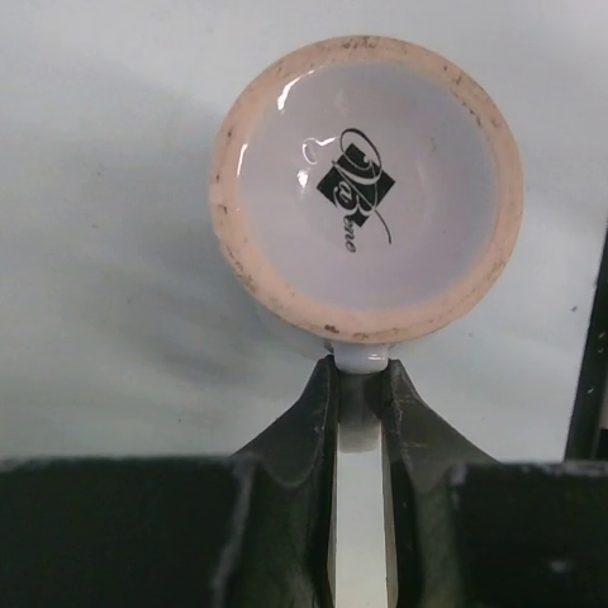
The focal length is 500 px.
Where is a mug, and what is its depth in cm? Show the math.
Location: (366, 171)
Edges: (277, 61), (453, 319)
Size in pixels = sqrt((453 - 277)^2 + (319 - 61)^2) = 312 px
Physical size ≈ 6.3 cm
Depth = focal length * physical size / size in pixels = 500 * 6.3 / 312 = 10.1 cm
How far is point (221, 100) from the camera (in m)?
0.205
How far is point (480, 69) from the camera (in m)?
0.256
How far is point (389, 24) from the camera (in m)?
0.237
